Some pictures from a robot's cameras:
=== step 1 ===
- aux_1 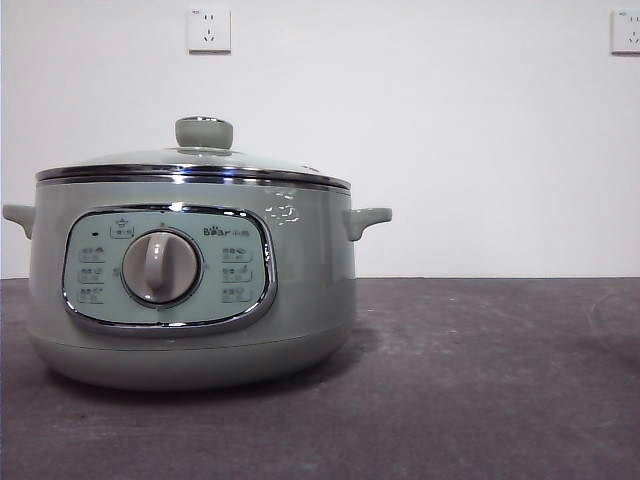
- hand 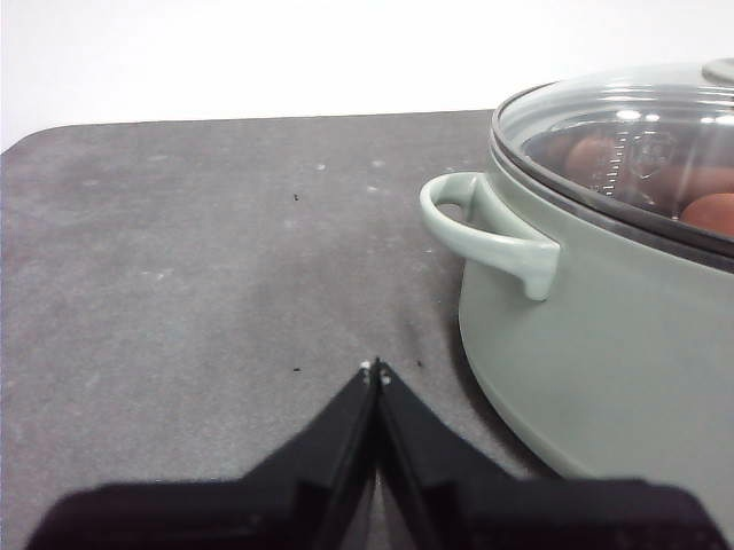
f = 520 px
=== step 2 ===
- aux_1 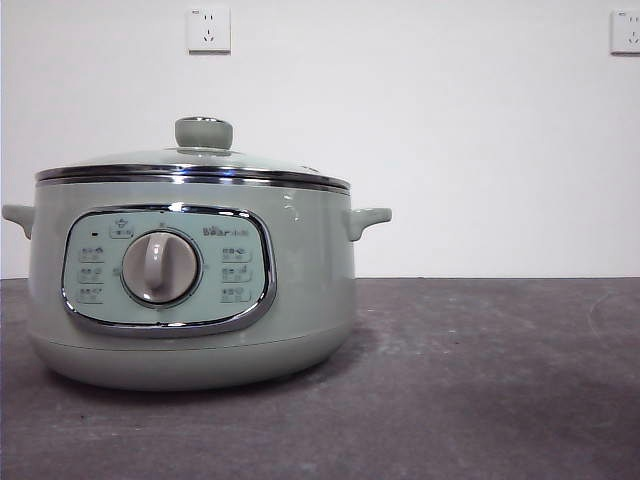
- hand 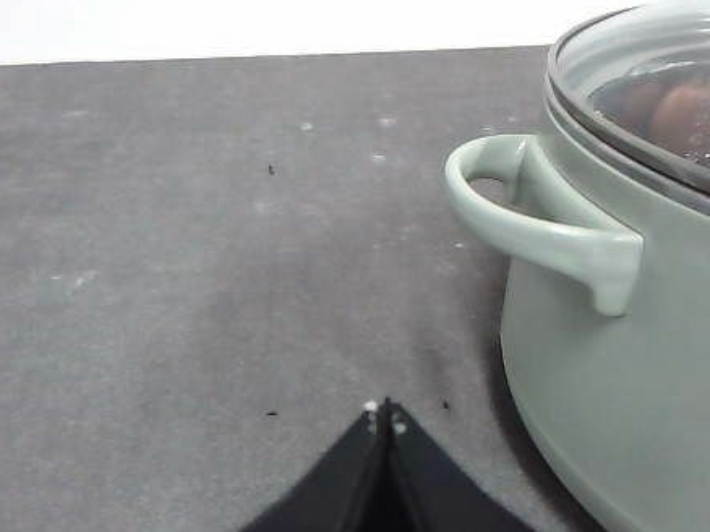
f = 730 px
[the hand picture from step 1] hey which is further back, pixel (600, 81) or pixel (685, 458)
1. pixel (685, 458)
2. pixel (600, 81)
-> 2.
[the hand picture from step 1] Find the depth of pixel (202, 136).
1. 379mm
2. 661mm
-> 2.
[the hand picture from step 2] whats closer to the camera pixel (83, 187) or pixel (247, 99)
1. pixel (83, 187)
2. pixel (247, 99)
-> 1.
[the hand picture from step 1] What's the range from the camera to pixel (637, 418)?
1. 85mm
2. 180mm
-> 2.
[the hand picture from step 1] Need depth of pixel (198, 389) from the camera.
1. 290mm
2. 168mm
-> 1.
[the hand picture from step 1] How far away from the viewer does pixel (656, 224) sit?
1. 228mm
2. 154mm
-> 2.
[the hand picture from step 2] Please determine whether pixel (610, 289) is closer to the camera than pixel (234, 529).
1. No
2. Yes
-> 2.
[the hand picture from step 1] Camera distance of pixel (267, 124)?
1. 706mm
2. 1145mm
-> 1.
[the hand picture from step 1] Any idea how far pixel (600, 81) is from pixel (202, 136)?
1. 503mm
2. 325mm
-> 1.
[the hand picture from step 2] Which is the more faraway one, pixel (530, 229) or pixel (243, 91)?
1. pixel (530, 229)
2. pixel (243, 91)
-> 2.
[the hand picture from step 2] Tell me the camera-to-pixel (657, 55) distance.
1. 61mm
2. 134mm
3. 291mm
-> 3.
